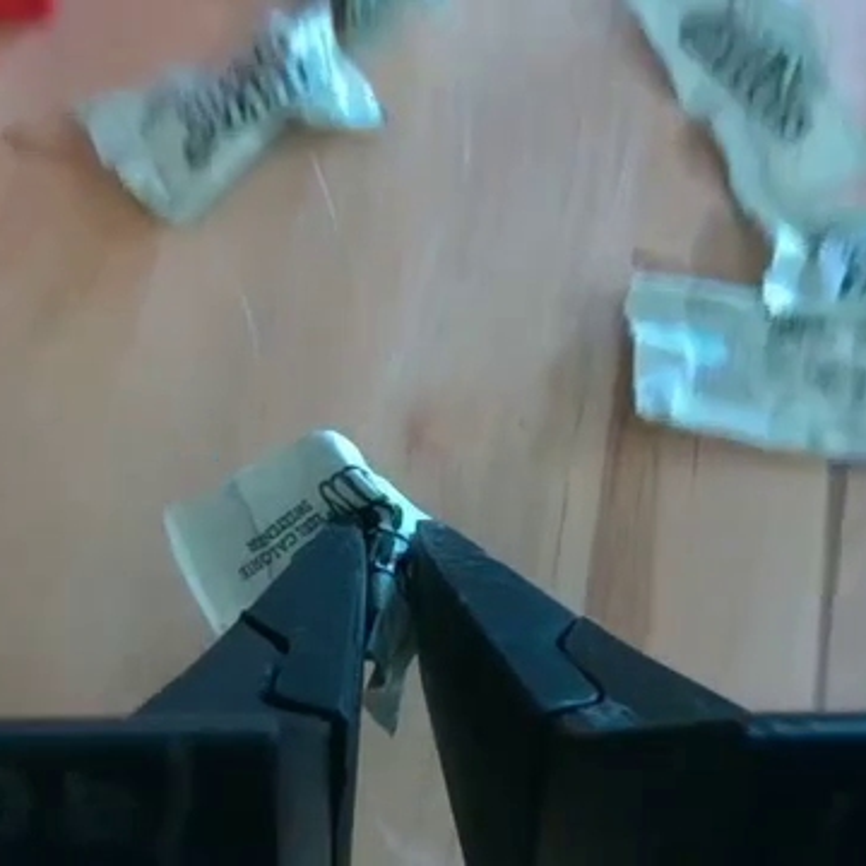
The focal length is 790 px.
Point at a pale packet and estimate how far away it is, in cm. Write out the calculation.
Pixel: (737, 46)
Edge pixels: (705, 119), (823, 57)
Size in pixels = √((823 - 705)² + (119 - 57)²) = 133 px
Real size ≈ 2.7 cm
Depth = focal length · real size / size in pixels = 790 · 2.7 / 133 = 16.0 cm
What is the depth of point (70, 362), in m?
0.14
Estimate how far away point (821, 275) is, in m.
0.15
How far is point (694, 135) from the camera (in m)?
0.16
